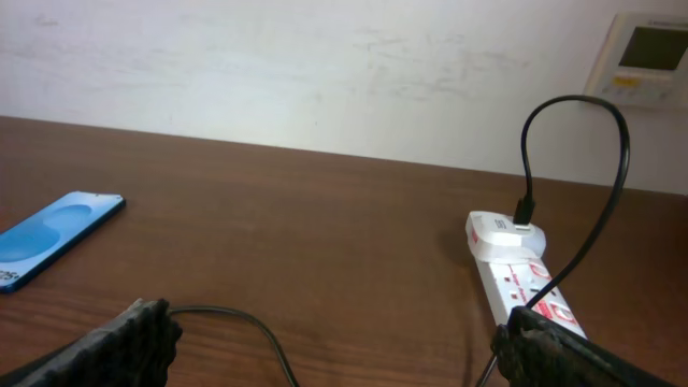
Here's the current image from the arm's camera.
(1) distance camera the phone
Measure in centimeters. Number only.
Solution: 35.1
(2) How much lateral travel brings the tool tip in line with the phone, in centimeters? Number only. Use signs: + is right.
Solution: -30.8
